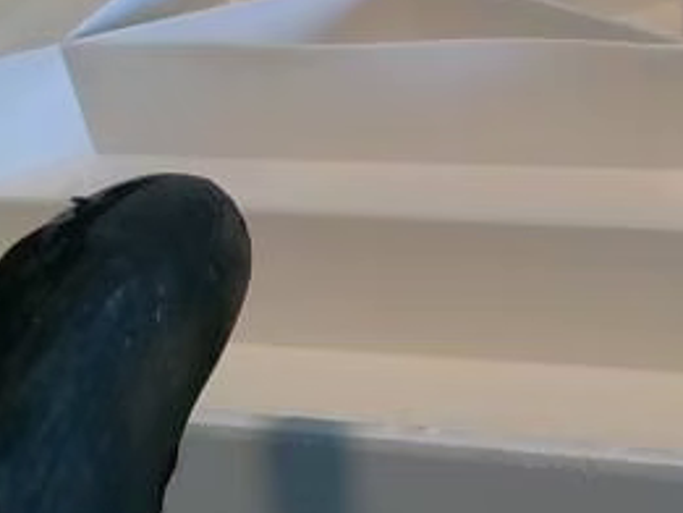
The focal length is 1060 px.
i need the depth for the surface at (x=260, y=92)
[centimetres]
25.7 cm.
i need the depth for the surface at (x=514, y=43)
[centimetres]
22.6 cm.
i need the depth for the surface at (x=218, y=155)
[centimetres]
26.7 cm.
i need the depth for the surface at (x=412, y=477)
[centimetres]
15.4 cm.
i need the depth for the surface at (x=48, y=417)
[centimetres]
7.0 cm.
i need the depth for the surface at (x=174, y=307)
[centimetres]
8.8 cm.
